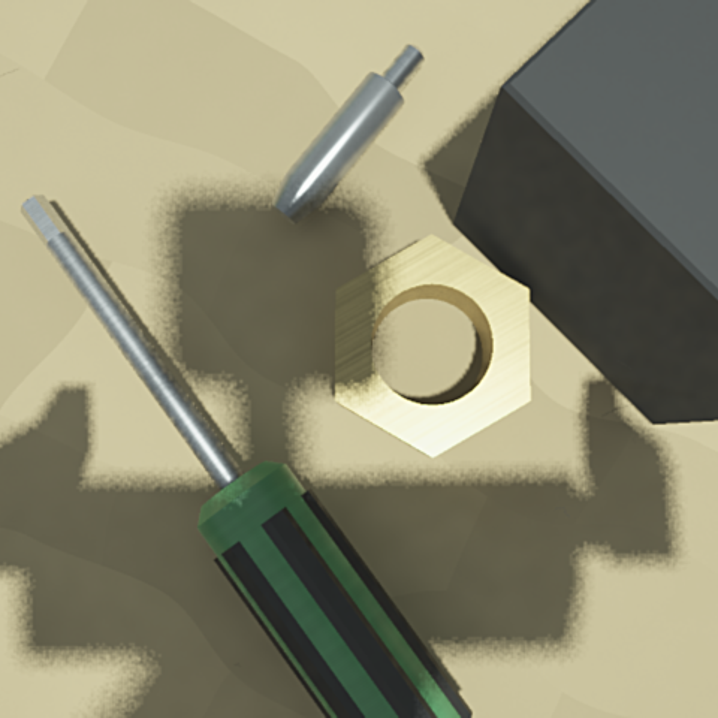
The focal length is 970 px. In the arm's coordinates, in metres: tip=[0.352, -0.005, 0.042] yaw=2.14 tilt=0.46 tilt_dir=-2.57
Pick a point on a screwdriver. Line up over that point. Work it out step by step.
Screwdriver: at (278, 542)
Where the gripper would land: (376, 468)
Error right in the picture ≈ -0.019 m
Error up in the picture ≈ -0.013 m
Picture right, in the arm's axes = (cos(yaw), sin(yaw)) = (cos(2.14), sin(2.14)) = (-0.539, 0.842)
Picture up, in the arm's axes = (-sin(yaw), cos(yaw)) = (-0.842, -0.539)
Move = error right × picture right + error up × picture up = -0.019 × (-0.539, 0.842) + (-0.013) × (-0.842, -0.539) = (0.021, -0.009) m
New position = tip + move = (0.352, -0.005) + (0.021, -0.009) = (0.373, -0.014) m
Length of the move = √(0.021² + (-0.009)²) = 0.023 m
Already lined up (within 0.02 m)? 0.023 ≥ 0.02, so no
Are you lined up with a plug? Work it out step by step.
Plug: at (346, 138)
Where the gripper would land: (376, 468)
Error right in the picture ≈ -0.005 m
Error up in the picture ≈ 0.070 m
Picture right, in the arm's axes = (cos(yaw), sin(yaw)) = (cos(2.14), sin(2.14)) = (-0.539, 0.842)
Picture up, in the arm's axes = (-sin(yaw), cos(yaw)) = (-0.842, -0.539)
Move = error right × picture right + error up × picture up = -0.005 × (-0.539, 0.842) + 0.070 × (-0.842, -0.539) = (-0.056, -0.042) m
New position = tip + move = (0.352, -0.005) + (-0.056, -0.042) = (0.296, -0.047) m
Length of the move = √((-0.056)² + (-0.042)²) = 0.070 m
Lined up (within 0.02 m)? 0.070 ≥ 0.02, so no
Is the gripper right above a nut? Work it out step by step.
Nut: at (461, 290)
Where the gripper would land: (376, 468)
Error right in the picture ≈ 0.018 m
Error up in the picture ≈ 0.035 m
Picture right, in the arm's axes = (cos(yaw), sin(yaw)) = (cos(2.14), sin(2.14)) = (-0.539, 0.842)
Picture up, in the arm's axes = (-sin(yaw), cos(yaw)) = (-0.842, -0.539)
Move = error right × picture right + error up × picture up = 0.018 × (-0.539, 0.842) + 0.035 × (-0.842, -0.539) = (-0.039, -0.004) m
New position = tip + move = (0.352, -0.005) + (-0.039, -0.004) = (0.313, -0.009) m
Length of the move = √((-0.039)² + (-0.004)²) = 0.039 m
Lined up (within 0.02 m)? 0.039 ≥ 0.02, so no
